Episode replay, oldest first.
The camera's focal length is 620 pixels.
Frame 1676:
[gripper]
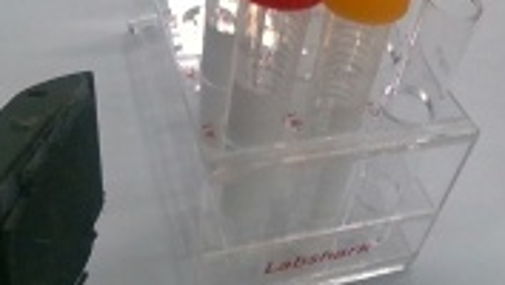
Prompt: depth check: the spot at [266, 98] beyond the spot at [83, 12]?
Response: nope

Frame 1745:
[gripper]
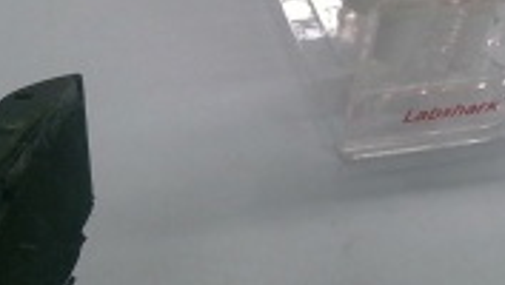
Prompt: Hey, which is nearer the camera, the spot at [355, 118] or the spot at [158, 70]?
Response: spot at [355, 118]

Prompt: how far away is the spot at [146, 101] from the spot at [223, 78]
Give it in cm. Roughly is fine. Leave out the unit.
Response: 3

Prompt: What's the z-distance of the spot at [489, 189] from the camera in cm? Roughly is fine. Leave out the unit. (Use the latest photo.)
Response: 22

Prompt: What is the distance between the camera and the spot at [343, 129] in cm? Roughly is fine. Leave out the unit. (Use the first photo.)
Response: 17

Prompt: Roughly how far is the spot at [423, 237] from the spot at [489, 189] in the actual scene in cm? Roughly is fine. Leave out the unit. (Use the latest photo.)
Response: 3

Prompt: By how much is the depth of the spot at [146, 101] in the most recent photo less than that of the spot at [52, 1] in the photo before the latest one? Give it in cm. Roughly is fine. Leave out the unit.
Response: 7

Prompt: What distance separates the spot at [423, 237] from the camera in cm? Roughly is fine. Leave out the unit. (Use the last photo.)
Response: 21

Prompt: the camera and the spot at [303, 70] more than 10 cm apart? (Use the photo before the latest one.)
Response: yep

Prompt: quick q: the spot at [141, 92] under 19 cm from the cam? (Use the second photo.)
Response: nope

